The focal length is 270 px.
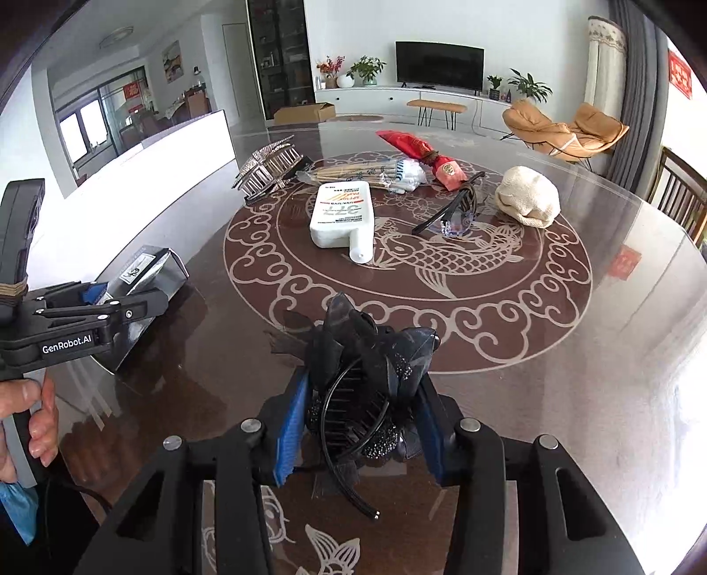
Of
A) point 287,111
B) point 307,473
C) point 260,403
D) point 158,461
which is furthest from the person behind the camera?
point 287,111

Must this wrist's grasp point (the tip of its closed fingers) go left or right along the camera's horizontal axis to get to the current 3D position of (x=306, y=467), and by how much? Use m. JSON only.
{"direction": "left", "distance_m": 0.026}

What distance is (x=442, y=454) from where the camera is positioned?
6.9cm

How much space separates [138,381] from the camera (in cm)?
14.0

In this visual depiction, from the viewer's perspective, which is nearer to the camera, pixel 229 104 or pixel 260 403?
pixel 260 403

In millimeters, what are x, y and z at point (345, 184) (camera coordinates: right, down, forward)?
(-13, -116, 248)

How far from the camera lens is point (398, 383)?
10.4 centimetres

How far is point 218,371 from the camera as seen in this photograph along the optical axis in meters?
0.146

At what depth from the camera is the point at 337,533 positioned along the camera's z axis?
89 mm

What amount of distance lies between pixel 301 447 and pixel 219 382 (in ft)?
0.211

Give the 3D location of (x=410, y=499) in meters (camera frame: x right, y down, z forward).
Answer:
(0.023, 0.088, 0.098)

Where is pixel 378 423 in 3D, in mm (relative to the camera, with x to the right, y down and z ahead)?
(8, 47, 101)

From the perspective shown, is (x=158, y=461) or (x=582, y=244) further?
(x=582, y=244)

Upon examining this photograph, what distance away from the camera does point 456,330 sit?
0.155 meters

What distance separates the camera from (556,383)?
4.91 inches

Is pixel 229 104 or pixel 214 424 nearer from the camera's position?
pixel 214 424

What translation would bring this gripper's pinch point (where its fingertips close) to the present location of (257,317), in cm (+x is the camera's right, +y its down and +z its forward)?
(-6.8, -2.8, 4.2)

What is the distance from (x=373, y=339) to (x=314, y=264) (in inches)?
4.17

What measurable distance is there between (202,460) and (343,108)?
3225 millimetres

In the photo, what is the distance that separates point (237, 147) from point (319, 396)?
585 millimetres

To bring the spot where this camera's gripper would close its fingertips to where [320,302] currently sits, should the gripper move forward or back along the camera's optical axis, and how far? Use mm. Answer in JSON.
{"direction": "forward", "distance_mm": 47}

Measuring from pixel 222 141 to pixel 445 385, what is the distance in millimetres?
499

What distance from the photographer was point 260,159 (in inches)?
10.03

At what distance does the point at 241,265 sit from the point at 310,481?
17.0cm

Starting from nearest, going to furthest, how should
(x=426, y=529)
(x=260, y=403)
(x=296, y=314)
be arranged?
(x=426, y=529)
(x=260, y=403)
(x=296, y=314)

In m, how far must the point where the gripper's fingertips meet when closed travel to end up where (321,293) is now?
0.072

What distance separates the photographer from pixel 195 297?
0.188 meters
